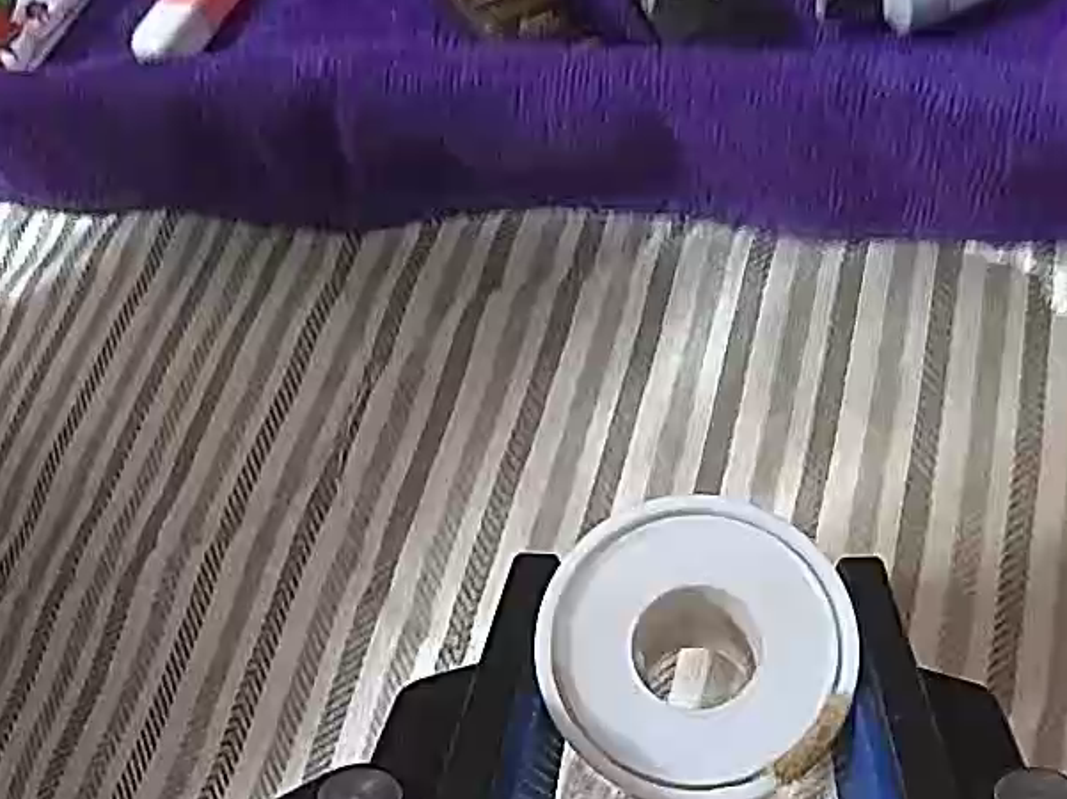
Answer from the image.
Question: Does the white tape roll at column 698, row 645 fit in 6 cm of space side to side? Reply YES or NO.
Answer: YES

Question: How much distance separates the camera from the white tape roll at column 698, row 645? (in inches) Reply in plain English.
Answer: The depth of the white tape roll at column 698, row 645 is 4.3 in.

